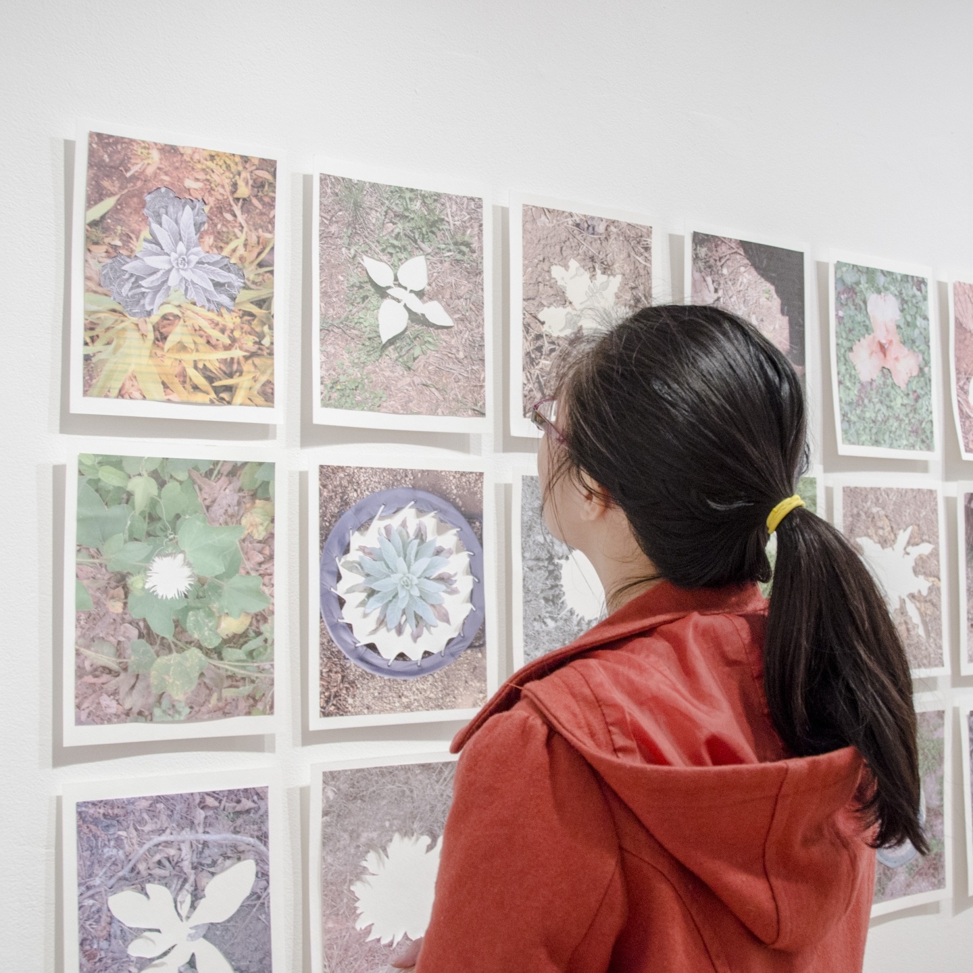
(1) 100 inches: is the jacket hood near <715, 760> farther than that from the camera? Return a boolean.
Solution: False
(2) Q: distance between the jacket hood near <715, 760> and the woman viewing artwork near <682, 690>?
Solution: About 2.3 inches
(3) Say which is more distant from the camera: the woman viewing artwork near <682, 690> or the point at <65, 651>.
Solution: The point at <65, 651>
